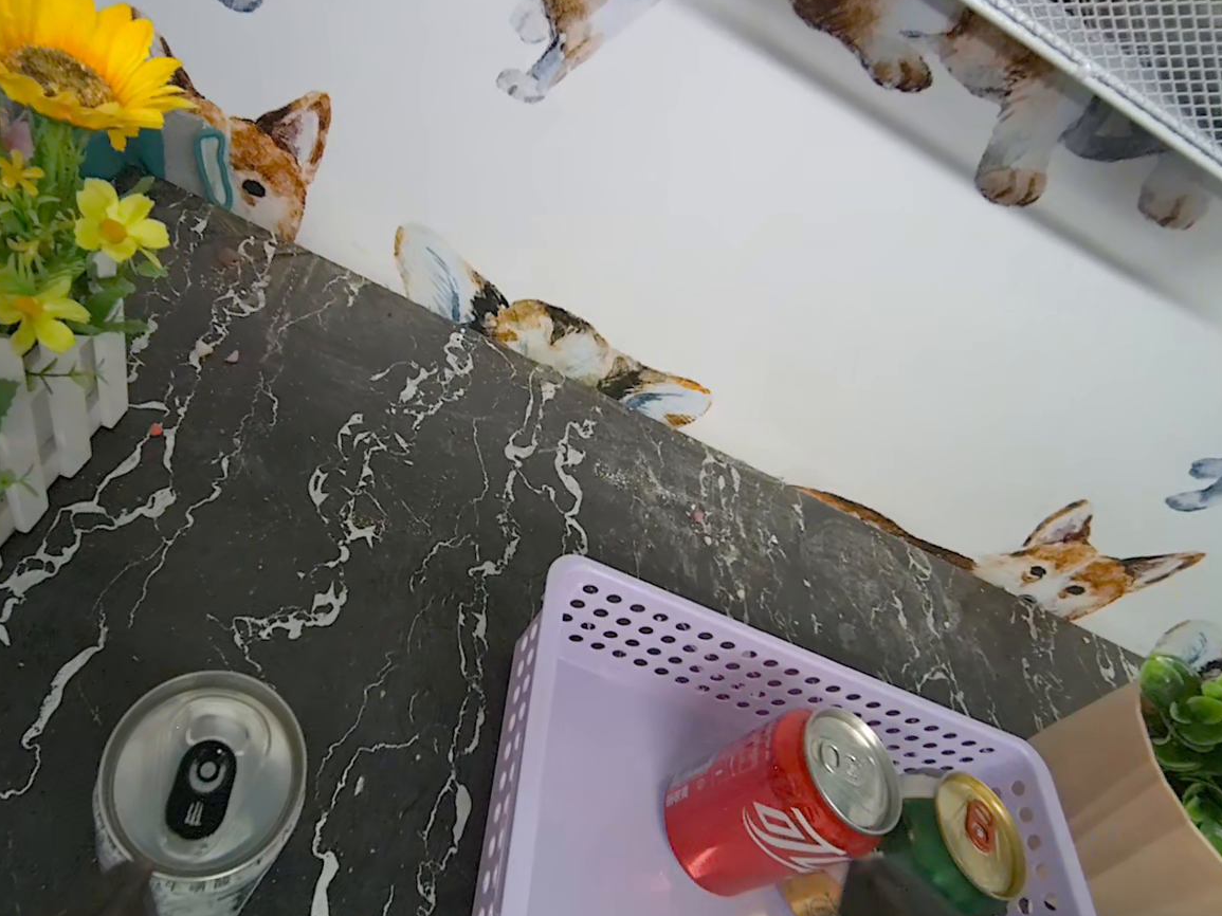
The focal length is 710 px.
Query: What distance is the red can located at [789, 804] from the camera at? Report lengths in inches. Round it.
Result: 13 inches
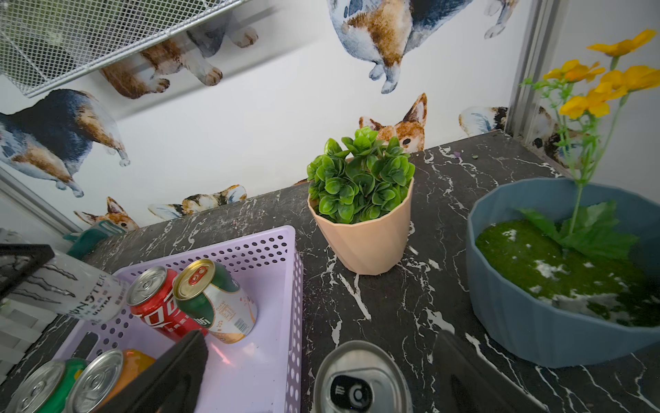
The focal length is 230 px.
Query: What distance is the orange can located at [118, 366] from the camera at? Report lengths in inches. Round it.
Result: 9 inches
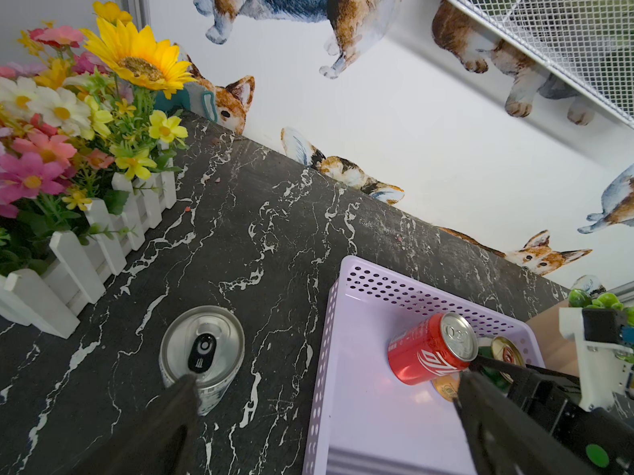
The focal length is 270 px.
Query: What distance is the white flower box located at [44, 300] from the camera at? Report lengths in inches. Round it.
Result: 9 inches
